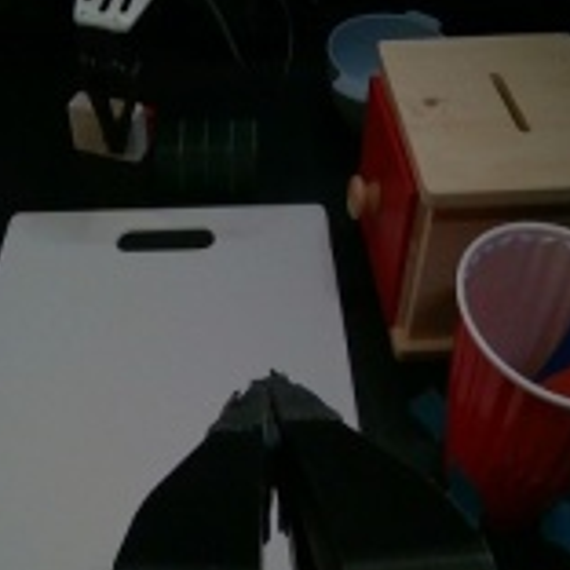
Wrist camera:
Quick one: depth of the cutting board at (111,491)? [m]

approx. 0.320 meters

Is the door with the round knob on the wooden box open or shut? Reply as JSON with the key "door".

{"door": "shut"}

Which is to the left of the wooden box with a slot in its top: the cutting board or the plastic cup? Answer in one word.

Board

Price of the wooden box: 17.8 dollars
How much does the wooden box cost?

17.8 dollars

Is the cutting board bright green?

No, it's white.

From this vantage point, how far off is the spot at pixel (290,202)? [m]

approx. 0.504 meters

